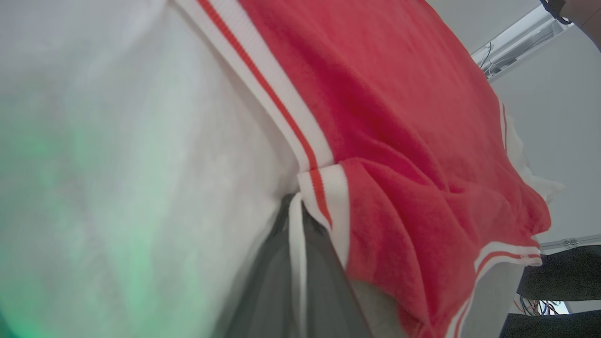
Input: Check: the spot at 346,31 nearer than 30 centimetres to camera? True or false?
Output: True.
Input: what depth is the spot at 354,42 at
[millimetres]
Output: ~137 millimetres.
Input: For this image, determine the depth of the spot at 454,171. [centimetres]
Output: ~15.3 centimetres.
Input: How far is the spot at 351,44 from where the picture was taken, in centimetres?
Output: ~13.6 centimetres.
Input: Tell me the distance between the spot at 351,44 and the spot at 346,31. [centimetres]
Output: ~0.8 centimetres.
